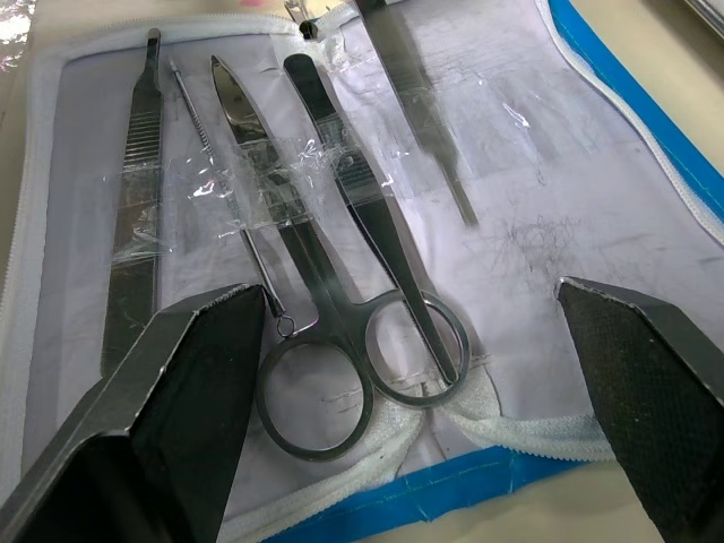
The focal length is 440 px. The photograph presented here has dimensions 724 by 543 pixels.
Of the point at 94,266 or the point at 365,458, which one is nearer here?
the point at 365,458

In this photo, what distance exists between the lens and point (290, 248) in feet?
0.386

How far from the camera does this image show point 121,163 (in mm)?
137

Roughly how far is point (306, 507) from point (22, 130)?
0.154 meters

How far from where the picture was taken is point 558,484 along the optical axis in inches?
3.45

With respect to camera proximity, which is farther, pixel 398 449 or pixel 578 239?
pixel 578 239

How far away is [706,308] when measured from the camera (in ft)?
0.330

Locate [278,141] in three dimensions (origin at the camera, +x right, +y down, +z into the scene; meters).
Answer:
(-0.025, -0.039, 0.138)

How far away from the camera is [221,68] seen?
152mm

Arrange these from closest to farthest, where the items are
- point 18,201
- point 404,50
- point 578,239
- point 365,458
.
point 365,458, point 578,239, point 18,201, point 404,50

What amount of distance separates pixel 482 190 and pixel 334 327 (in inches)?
2.20

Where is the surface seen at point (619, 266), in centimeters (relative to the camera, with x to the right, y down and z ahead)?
(6.3, 0.0, 10.8)

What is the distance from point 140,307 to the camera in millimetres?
110

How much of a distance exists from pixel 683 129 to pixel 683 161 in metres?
0.019

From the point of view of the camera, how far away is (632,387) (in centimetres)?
7.5

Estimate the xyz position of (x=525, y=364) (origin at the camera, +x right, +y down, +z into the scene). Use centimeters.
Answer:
(3.6, 2.1, 9.8)

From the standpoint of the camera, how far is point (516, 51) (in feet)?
0.498

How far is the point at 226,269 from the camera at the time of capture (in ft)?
0.380

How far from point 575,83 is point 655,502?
12.1 centimetres

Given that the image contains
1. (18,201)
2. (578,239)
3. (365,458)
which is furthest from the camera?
(18,201)

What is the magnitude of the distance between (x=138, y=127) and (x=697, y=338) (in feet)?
0.504

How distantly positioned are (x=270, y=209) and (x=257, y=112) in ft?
0.136

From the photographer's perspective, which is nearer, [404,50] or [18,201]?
[18,201]
